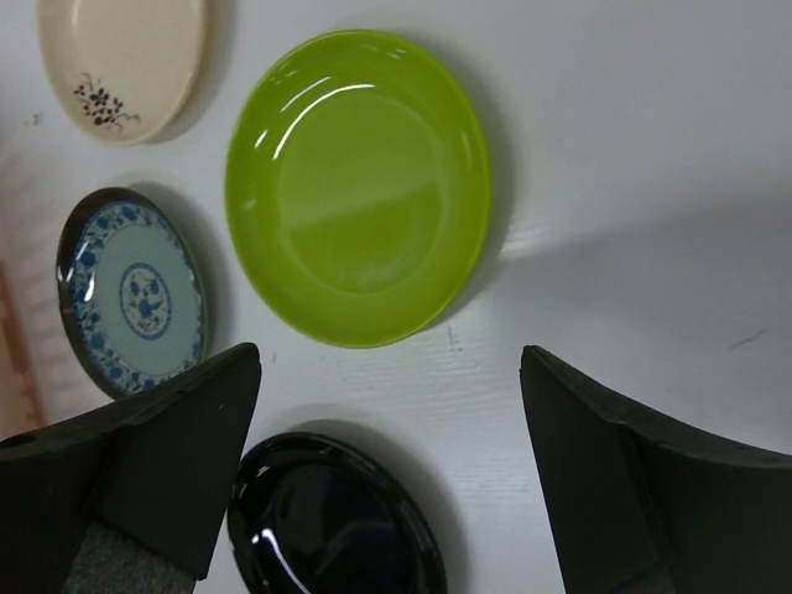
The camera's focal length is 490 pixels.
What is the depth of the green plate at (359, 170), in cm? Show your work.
True size ≈ 14.9 cm
Opposite edges: (357, 31), (357, 347)
Size in pixels = 347 - 31 = 316 px
Depth = focal length × true size / size in pixels = 490 × 14.9 / 316 = 23.1 cm
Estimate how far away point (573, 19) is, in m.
0.194
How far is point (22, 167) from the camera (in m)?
0.379
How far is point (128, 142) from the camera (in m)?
0.297
